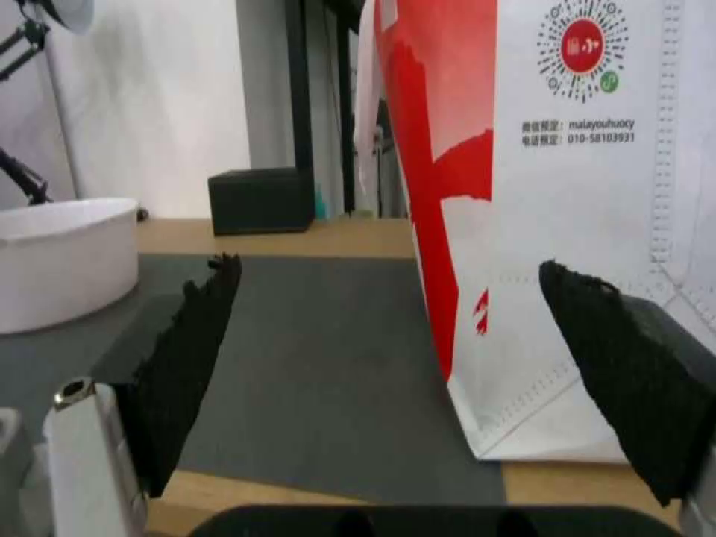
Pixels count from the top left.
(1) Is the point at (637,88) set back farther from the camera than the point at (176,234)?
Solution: No.
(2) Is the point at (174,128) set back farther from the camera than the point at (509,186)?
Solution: Yes.
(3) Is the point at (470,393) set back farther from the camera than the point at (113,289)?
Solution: No.
